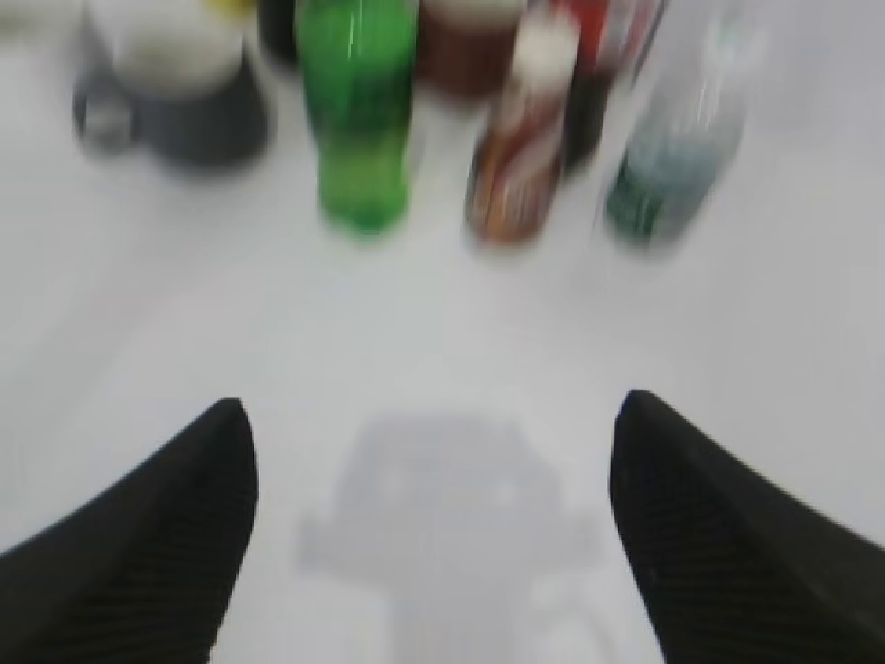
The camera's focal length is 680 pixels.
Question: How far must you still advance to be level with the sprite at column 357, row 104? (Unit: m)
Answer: 0.267 m

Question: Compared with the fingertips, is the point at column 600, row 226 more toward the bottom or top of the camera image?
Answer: top

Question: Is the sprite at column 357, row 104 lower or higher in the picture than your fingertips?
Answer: higher

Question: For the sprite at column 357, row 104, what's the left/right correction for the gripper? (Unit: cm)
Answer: left: 3.7 cm

